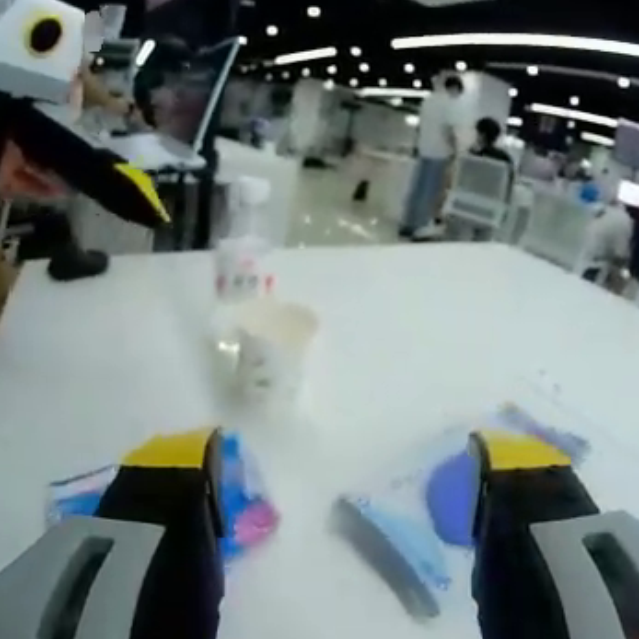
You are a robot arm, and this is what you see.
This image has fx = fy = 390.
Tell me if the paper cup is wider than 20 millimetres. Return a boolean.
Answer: True
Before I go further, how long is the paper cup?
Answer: Approximately 89 millimetres
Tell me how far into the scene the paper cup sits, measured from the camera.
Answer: Approximately 299 millimetres
